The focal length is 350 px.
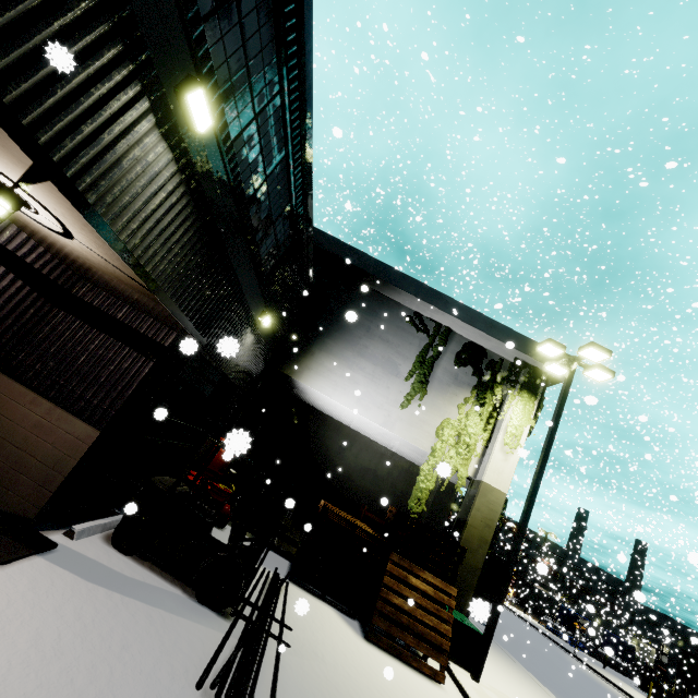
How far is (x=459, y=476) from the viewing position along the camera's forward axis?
12.7 m

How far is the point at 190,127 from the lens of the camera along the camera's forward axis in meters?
3.99

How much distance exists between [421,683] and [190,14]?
11.4 m

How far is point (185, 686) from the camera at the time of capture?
12.6 ft

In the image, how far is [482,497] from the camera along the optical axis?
12.1m

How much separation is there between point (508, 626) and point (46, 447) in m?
31.5

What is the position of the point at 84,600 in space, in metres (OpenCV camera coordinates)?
(-3.23, 3.07, 4.26)

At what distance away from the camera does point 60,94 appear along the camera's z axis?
2738mm

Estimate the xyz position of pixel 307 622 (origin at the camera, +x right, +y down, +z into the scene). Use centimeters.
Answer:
(-86, 559, 714)

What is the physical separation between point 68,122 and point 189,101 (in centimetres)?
127

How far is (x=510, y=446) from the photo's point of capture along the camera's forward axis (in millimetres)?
12602

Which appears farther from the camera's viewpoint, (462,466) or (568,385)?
(462,466)

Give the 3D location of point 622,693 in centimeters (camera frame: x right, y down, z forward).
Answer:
(1856, 2337, 2370)

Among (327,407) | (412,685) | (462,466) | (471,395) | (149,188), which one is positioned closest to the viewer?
(149,188)

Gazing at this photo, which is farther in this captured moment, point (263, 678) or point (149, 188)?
point (263, 678)

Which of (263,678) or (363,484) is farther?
(363,484)

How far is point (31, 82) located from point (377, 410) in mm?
11960

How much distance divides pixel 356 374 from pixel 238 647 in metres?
9.51

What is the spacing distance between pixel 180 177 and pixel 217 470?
24.9 ft

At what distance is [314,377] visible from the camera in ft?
43.8

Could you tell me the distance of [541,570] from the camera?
391cm

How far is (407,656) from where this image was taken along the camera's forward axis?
781 cm

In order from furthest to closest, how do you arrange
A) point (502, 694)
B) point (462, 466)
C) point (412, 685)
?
point (462, 466), point (502, 694), point (412, 685)
